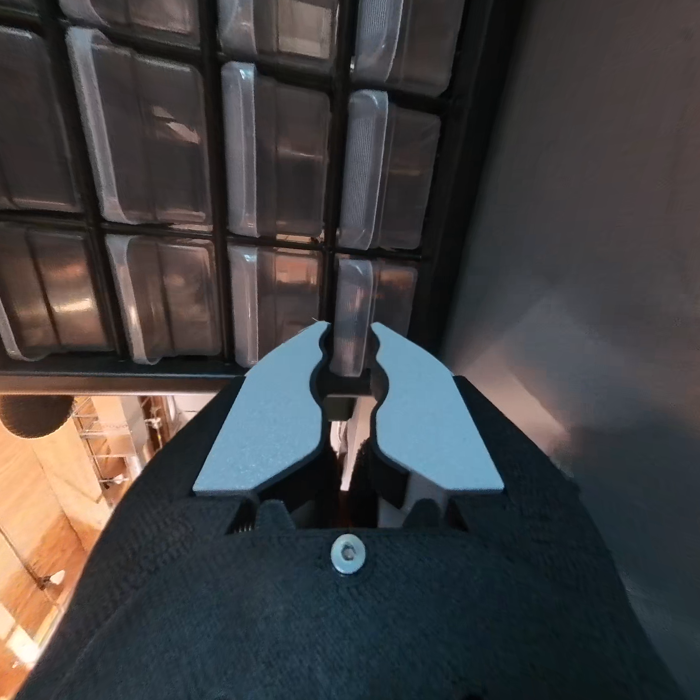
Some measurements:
Give the depth of point (180, 87) relative to the camera. (Unit: mm) -> Approximately 105 mm
Which object lies further away from the lens, point (106, 427) or point (678, 340)? -> Point (106, 427)
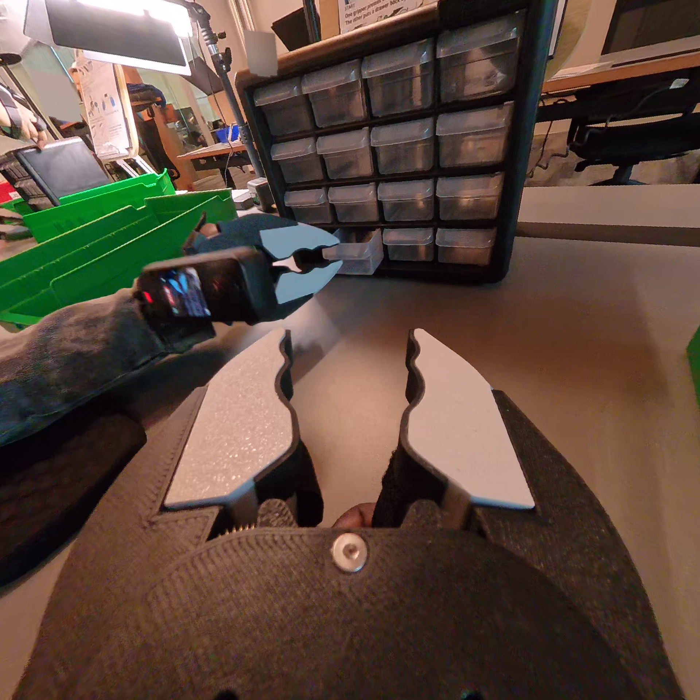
Give the depth of point (548, 459) relative to the camera. (Unit: mm) -> Approximately 71 mm
Which object lies further away from the lens, point (232, 297) or point (390, 3)? -> Point (390, 3)
